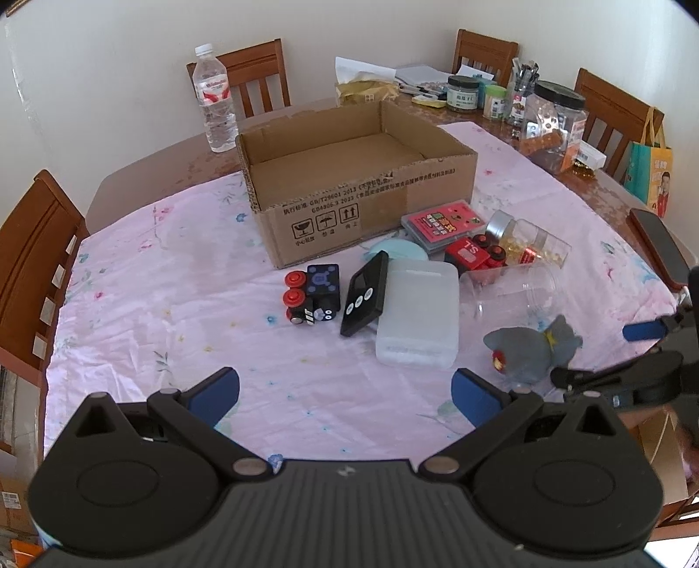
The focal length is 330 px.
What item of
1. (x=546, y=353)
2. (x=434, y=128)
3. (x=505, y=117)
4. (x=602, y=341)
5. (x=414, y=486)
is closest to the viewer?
(x=414, y=486)

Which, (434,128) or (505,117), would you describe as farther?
(505,117)

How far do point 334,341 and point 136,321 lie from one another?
0.22 m

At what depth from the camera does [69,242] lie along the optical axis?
461mm

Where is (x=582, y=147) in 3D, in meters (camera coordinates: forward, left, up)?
(0.428, -0.428, 0.265)

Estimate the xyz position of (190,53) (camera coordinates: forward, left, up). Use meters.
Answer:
(0.901, 0.602, 0.930)

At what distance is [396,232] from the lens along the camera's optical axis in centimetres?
35.6

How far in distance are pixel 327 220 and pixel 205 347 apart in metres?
0.17

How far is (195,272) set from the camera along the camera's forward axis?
0.34 metres

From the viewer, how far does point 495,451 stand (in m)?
0.06

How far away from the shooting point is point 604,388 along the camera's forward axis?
0.510 ft

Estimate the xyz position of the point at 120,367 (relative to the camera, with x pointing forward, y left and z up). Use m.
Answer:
(0.263, 0.226, -0.074)

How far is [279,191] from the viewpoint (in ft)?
1.35

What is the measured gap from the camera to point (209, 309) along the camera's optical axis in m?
0.30

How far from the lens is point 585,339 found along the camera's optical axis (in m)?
0.25

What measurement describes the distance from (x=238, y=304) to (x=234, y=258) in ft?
0.23

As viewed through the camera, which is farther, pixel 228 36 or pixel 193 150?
pixel 228 36

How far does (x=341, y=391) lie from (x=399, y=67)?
160.3 cm

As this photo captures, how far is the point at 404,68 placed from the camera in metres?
1.26

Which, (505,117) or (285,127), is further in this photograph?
(505,117)

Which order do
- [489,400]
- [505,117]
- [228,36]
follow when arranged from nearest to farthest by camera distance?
[489,400] < [505,117] < [228,36]

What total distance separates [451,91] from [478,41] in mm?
972

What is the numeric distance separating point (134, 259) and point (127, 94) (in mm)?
1072
